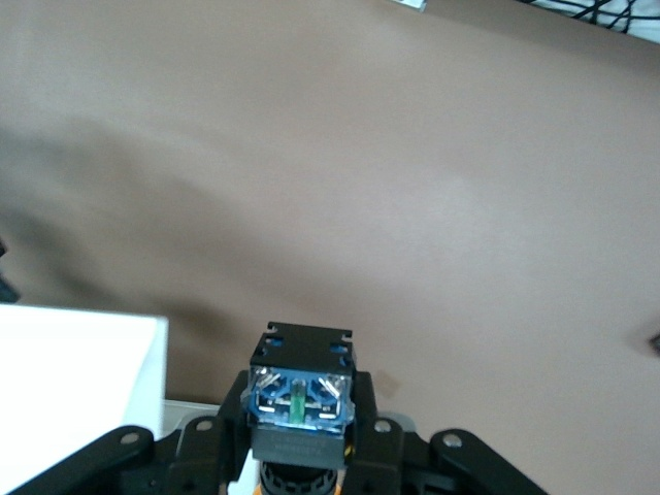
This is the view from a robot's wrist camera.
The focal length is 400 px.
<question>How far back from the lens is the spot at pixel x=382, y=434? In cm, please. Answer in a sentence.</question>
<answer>Relative to the camera, the spot at pixel x=382, y=434 sits at a depth of 11.3 cm.</answer>
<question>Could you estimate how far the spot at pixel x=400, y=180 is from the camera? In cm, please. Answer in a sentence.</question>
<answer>The distance from the camera to the spot at pixel x=400, y=180 is 45.5 cm.</answer>
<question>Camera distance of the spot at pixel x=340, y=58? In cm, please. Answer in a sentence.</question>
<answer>Along the camera's viewing axis, the spot at pixel x=340, y=58 is 46.0 cm out.</answer>
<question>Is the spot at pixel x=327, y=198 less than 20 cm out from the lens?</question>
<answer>no</answer>
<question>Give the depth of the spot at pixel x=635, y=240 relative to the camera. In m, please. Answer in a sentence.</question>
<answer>The range from the camera to the spot at pixel x=635, y=240 is 0.429 m.</answer>
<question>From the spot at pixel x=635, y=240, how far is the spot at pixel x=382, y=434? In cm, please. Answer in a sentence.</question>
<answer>The segment joining the spot at pixel x=635, y=240 and the spot at pixel x=382, y=434 has a length of 45.1 cm.</answer>
